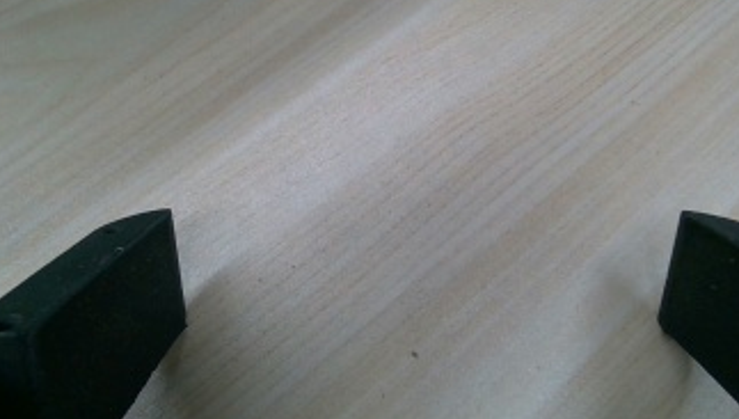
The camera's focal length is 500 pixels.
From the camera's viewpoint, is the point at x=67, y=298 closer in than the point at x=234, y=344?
yes
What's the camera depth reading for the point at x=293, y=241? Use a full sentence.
Seen from the camera, the point at x=293, y=241 lies at a depth of 13.4 cm.
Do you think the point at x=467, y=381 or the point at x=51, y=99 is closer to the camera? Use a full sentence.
In this photo, of the point at x=467, y=381 and the point at x=51, y=99, the one closer to the camera is the point at x=467, y=381.
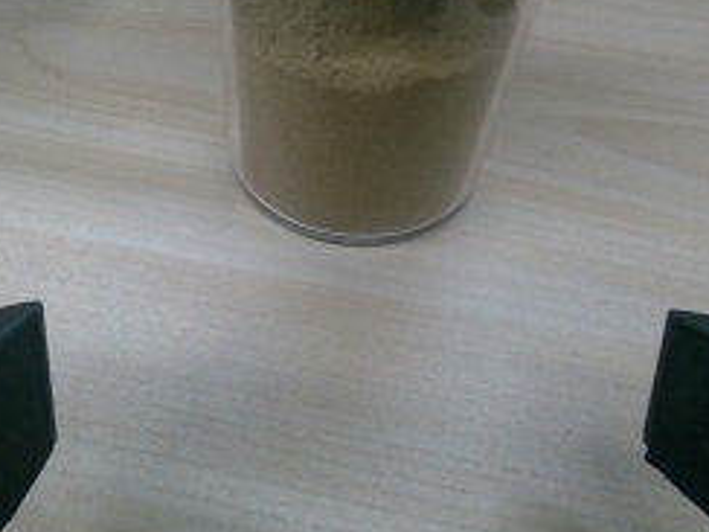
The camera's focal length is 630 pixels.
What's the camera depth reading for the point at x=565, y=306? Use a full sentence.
Seen from the camera, the point at x=565, y=306 lies at a depth of 18.8 cm.
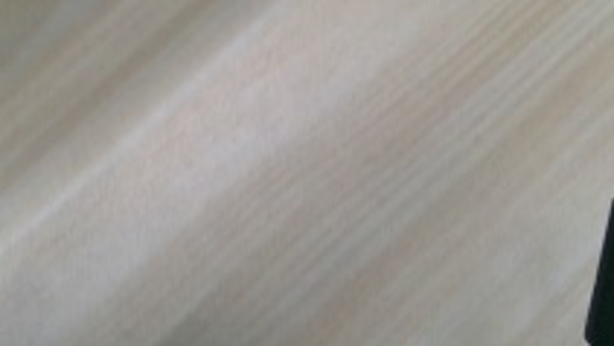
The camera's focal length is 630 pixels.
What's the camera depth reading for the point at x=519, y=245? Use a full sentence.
Seen from the camera, the point at x=519, y=245 lies at a depth of 16.3 cm.
